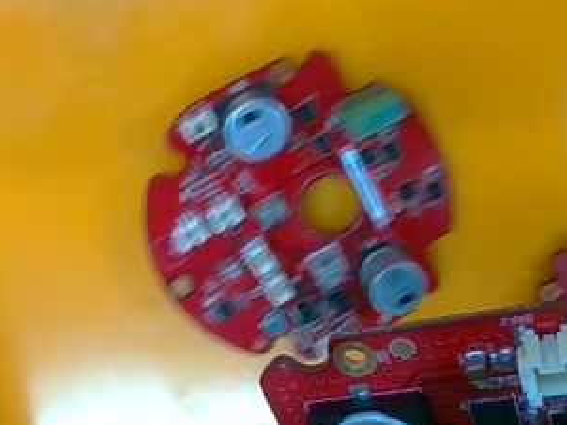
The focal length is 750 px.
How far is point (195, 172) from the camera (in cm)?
21.2
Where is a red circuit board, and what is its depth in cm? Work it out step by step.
Position in the image: (240, 254)
Endpoints: (162, 276), (433, 141)
Span in the image = √((433 − 162)² + (276 − 141)²) = 303 px
Real span ≈ 9.0 cm
Distance = focal length × real span ÷ span in the image = 750 × 9.0 ÷ 303 = 22.3 cm
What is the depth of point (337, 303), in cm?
23.4
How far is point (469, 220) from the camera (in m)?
0.238
